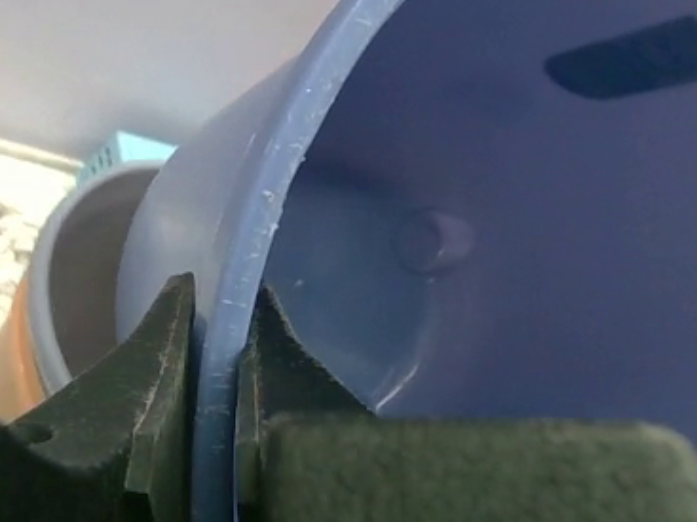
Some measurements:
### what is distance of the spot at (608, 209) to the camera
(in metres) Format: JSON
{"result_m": 0.276}

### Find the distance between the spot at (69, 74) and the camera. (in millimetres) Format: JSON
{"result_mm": 714}

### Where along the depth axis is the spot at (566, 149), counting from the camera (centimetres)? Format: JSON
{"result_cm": 27.1}

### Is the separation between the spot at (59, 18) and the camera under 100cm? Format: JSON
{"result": true}

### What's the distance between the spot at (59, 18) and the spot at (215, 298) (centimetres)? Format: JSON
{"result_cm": 64.4}

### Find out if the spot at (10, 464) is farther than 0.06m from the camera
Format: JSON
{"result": false}

